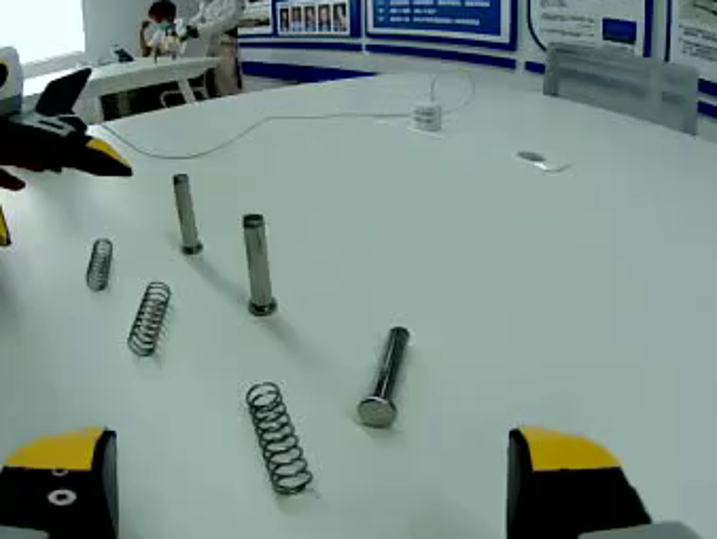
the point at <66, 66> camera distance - 323 cm.
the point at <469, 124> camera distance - 68 cm.
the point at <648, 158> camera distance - 57 cm.
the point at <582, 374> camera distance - 21 cm.
